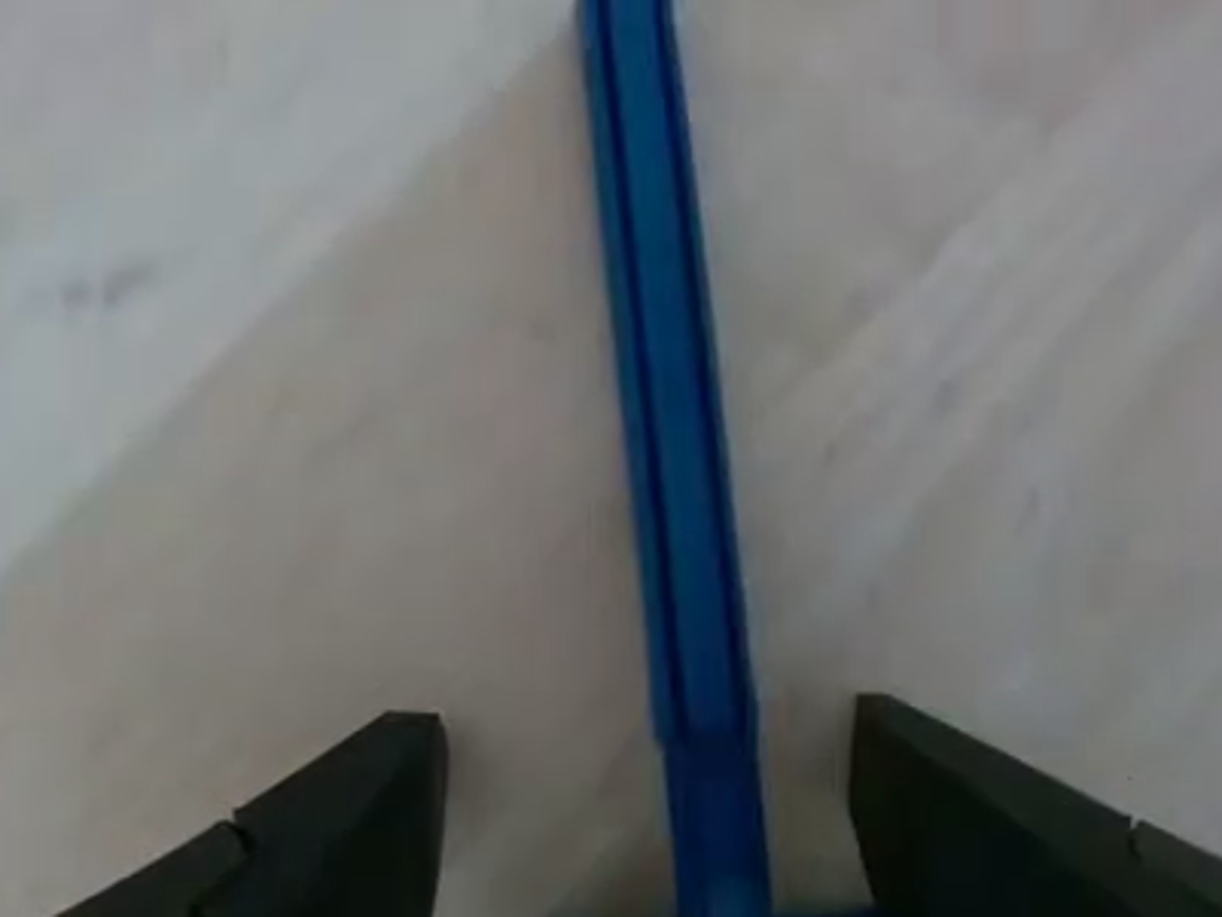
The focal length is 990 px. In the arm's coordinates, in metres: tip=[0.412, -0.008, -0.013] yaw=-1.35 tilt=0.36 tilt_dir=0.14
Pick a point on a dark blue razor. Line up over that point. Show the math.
Dark blue razor: at (678, 522)
Spot straight below the gripper: (641, 730)
Error right in the picture ≈ 0.003 m
Error up in the picture ≈ 0.022 m
Picture right, in the arm's axes = (cos(yaw), sin(yaw)) = (cos(-1.35), sin(-1.35)) = (0.219, -0.976)
Picture up, in the arm's axes = (-sin(yaw), cos(yaw)) = (0.976, 0.219)
Move = error right × picture right + error up × picture up = 0.003 × (0.219, -0.976) + 0.022 × (0.976, 0.219) = (0.022, 0.002) m
New position = tip + move = (0.412, -0.008) + (0.022, 0.002) = (0.434, -0.006) m
Length of the move = √(0.022² + 0.002²) = 0.022 m
Lined up already (within 0.02 m)? 0.022 ≥ 0.02, so no
